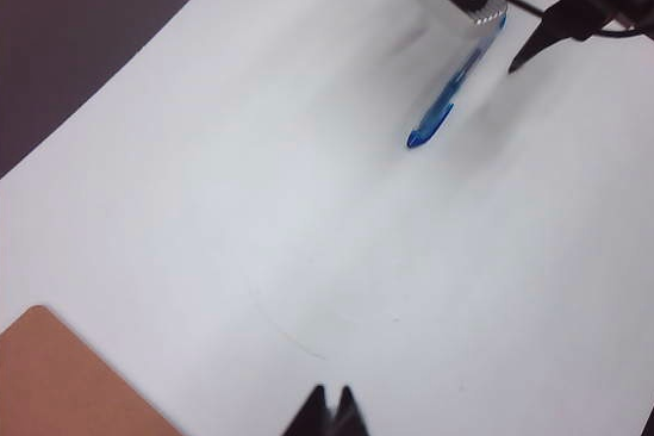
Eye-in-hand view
[request] Find the left/right offset of the pen seen at column 446, row 101 relative to the tips of the gripper. Report lengths in centimetres. Round it.
[reply] right by 5
[request] Determine whether the notebook seen at column 63, row 405 is positioned to the right of the gripper in the frame.
[reply] no
[request] Quick check: fingertips to the pen seen at column 446, row 101, along the approach axis, how far? Report lengths in centimetres. Round it. Leave out the unit.
[reply] 33
